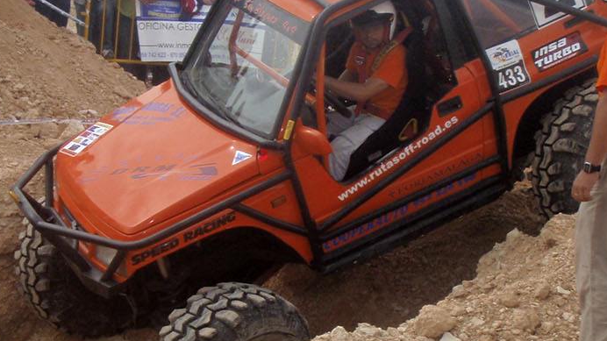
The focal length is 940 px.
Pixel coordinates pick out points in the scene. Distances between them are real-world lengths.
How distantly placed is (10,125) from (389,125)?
3666 mm

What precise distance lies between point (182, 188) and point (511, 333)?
1.77m

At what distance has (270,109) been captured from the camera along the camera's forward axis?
16.1ft

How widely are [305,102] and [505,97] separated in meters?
1.22

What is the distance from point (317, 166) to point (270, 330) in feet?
3.02

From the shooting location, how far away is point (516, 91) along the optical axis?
541 cm

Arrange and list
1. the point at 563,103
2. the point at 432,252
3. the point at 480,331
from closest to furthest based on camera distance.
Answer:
1. the point at 480,331
2. the point at 563,103
3. the point at 432,252

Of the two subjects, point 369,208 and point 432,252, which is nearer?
point 369,208

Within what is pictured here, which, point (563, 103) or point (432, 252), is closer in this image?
point (563, 103)

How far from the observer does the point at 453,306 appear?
15.6 feet

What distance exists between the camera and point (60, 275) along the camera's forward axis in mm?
5459

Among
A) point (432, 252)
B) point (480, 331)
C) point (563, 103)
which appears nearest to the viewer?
point (480, 331)

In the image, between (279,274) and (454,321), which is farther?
(279,274)

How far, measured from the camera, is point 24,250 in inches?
216

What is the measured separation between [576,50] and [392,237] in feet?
5.19

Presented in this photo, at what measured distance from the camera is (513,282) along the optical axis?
4.99m

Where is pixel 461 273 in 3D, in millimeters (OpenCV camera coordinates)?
(1067, 698, 6284)

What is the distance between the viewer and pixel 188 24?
10.7m

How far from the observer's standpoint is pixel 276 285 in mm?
6189

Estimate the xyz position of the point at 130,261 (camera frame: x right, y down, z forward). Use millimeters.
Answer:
(-838, 443, 4539)

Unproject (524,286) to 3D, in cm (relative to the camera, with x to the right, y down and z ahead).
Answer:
(116, 61, 487)

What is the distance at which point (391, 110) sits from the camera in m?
5.31

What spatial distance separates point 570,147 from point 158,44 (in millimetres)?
6322
